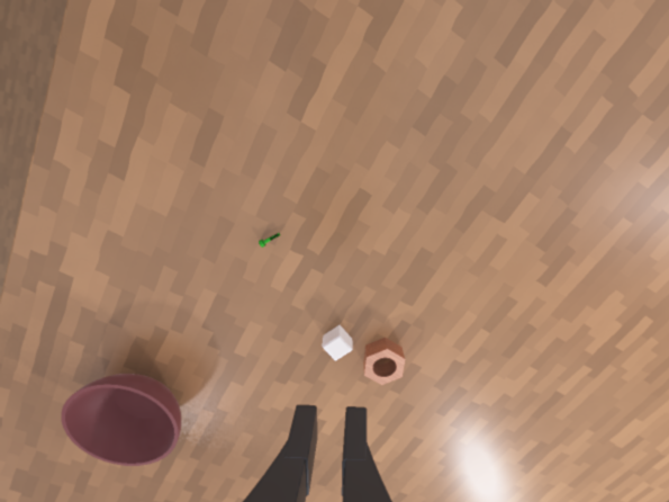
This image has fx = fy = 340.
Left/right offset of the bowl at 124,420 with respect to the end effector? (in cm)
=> 20.1 cm to the left
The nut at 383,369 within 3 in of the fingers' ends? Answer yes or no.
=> no
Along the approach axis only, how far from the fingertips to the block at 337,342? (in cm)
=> 11.5 cm
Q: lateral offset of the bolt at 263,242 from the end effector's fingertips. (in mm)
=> 60 mm to the left
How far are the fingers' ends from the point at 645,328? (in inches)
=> 12.0 in
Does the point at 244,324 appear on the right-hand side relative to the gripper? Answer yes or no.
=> no
